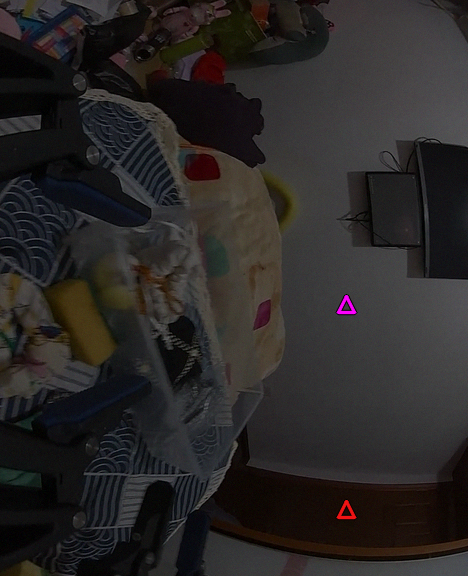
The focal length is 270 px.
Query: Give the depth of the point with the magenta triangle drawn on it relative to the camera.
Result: Depth: 1.506 metres.
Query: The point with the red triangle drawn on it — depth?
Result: The camera is 1.453 metres from the point with the red triangle drawn on it.
